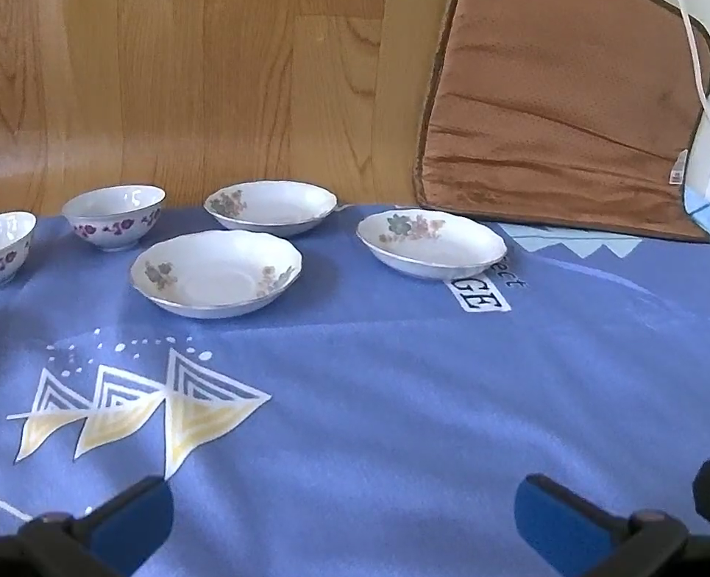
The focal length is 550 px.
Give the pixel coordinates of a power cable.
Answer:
[695,59]

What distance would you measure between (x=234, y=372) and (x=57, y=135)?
395mm

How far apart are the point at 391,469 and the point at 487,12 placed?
473mm

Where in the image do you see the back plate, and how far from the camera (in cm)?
(270, 206), 50.9 cm

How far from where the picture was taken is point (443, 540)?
0.682 feet

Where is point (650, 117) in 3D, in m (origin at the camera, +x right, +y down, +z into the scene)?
(0.361, -0.221, 0.586)

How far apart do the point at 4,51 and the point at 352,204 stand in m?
0.417

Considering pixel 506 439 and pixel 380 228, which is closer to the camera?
pixel 506 439

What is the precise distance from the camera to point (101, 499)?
20.9 cm

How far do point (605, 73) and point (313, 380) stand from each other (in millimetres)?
502

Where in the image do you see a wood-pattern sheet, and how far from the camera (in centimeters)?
(132,26), 47.3 centimeters

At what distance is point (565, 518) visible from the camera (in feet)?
0.346

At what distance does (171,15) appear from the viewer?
0.476 m

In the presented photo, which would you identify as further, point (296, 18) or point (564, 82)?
point (564, 82)

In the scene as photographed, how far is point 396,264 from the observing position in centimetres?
39.6

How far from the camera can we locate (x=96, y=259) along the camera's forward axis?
1.317ft

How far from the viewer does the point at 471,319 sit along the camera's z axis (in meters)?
0.358

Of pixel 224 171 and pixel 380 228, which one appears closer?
pixel 380 228

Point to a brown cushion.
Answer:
[559,99]

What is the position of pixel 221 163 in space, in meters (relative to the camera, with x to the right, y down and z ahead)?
(-0.139, -0.133, 0.555)

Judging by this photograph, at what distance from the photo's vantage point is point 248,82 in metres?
0.526
